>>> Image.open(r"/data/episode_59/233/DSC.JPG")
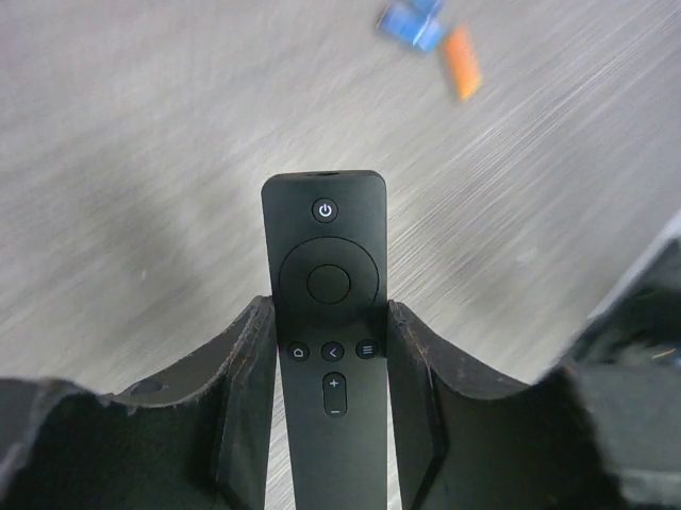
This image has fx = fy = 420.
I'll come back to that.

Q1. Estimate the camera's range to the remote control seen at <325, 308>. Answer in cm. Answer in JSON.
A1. {"estimate_cm": 13.9}

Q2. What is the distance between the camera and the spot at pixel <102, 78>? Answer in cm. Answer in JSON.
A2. {"estimate_cm": 20.7}

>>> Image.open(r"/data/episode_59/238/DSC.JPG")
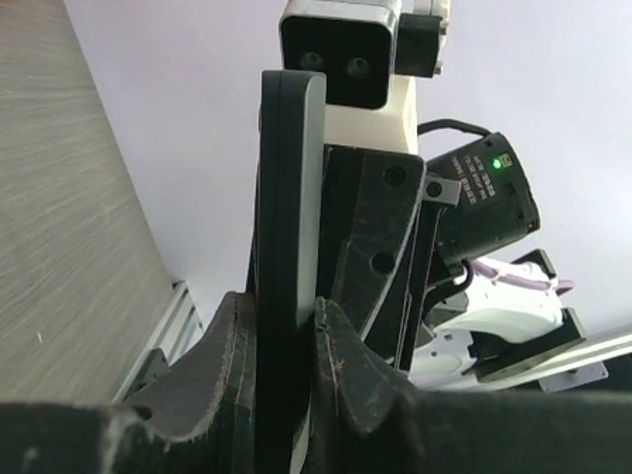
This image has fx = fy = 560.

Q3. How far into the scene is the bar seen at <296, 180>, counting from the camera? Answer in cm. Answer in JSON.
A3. {"estimate_cm": 11.1}

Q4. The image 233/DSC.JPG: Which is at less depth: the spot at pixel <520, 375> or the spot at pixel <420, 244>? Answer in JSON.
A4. {"estimate": "spot at pixel <420, 244>"}

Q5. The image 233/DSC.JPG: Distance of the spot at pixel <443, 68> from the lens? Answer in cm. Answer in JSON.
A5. {"estimate_cm": 30.4}

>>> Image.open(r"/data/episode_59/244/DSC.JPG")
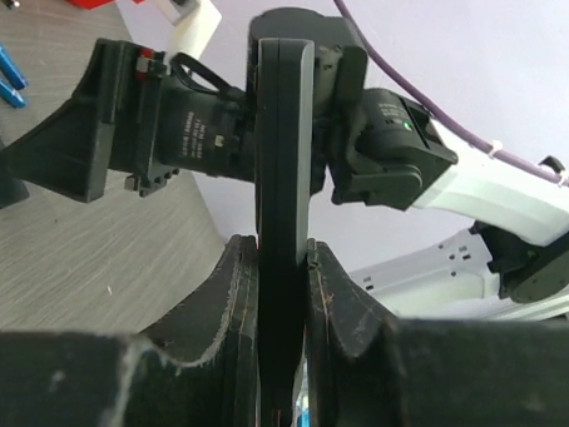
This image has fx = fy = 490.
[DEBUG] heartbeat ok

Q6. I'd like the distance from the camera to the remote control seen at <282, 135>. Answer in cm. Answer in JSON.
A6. {"estimate_cm": 10.9}

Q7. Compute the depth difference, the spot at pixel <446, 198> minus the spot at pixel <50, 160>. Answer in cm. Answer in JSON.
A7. {"estimate_cm": 5.9}

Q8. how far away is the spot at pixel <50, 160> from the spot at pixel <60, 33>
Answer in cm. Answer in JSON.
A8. {"estimate_cm": 28.7}

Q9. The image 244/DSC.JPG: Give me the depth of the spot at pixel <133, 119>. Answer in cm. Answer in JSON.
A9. {"estimate_cm": 31.6}

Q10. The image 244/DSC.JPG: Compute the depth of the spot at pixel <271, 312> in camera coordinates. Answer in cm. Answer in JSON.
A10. {"estimate_cm": 11.9}

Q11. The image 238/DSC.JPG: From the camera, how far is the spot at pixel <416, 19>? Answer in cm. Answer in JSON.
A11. {"estimate_cm": 19.7}

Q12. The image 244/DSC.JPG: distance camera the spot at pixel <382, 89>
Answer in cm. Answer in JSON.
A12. {"estimate_cm": 35.6}

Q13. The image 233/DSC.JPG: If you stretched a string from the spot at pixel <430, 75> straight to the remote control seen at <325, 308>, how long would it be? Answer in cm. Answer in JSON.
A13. {"estimate_cm": 22.8}

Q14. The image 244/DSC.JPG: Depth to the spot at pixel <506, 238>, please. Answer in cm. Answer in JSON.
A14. {"estimate_cm": 48.0}

